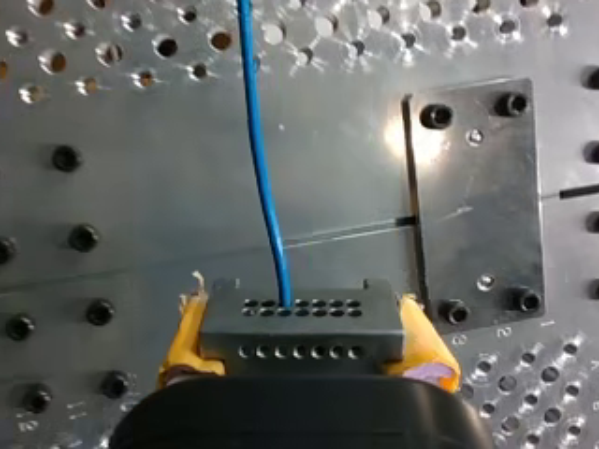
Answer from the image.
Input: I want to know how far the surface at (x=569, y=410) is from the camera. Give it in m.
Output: That's 0.255 metres.
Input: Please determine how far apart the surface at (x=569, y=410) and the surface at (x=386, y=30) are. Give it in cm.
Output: approx 18.5 centimetres
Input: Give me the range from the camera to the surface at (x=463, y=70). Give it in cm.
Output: It's about 22.4 centimetres away.
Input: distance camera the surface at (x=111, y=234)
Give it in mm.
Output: Approximately 215 millimetres.
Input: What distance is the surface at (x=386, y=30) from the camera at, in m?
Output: Roughly 0.217 metres.
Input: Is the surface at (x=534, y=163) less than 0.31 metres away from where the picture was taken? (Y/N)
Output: Y
